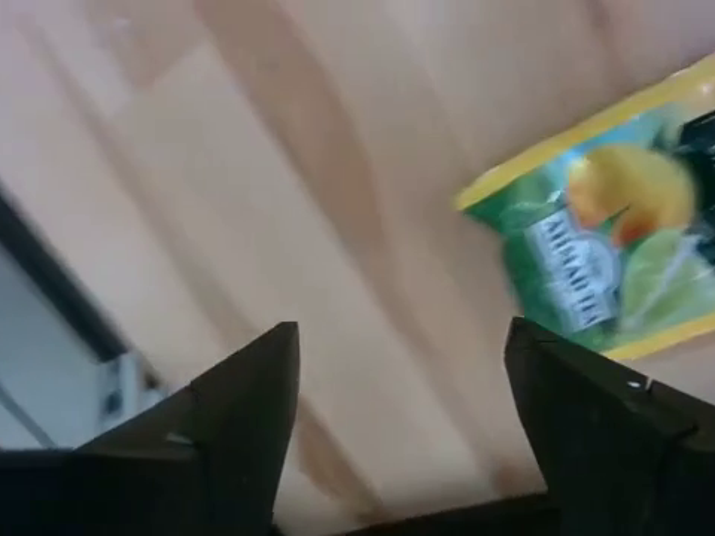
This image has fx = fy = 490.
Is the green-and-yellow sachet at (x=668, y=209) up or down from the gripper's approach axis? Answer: up
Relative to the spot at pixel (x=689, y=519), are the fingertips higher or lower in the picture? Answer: Higher.
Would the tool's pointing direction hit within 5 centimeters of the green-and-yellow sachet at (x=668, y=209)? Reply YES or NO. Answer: NO.
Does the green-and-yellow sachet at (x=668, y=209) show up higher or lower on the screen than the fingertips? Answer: Higher.
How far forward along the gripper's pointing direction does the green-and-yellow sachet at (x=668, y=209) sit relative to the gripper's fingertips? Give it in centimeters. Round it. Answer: 2
